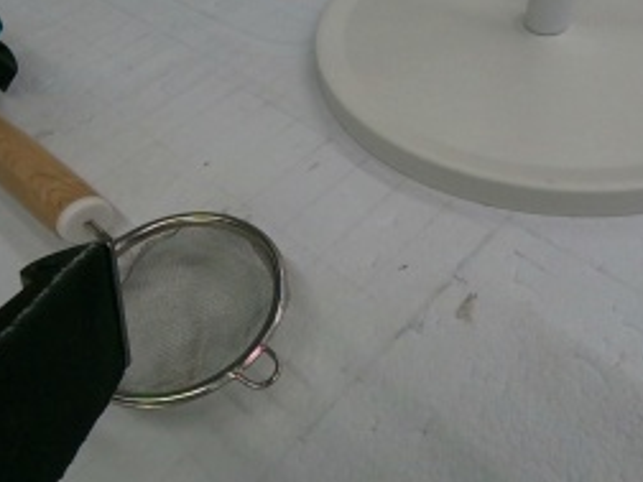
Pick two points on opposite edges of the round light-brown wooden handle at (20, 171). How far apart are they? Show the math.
Actual size: about 2.1 cm
Edges: (6, 189), (42, 146)
Apparent size = sqrt((42 - 6)^2 + (189 - 146)^2) = 56 px
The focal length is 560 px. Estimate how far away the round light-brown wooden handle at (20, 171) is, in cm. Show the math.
Distance from the camera = focal length * actual size / apparent size = 560 * 2.1 / 56 = 21.0 cm
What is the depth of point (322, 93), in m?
0.246
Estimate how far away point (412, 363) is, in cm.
16.1
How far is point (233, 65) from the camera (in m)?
0.269
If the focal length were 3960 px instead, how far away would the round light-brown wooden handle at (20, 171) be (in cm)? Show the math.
Distance from the camera = focal length * actual size / apparent size = 3960 * 2.1 / 56 = 148.5 cm
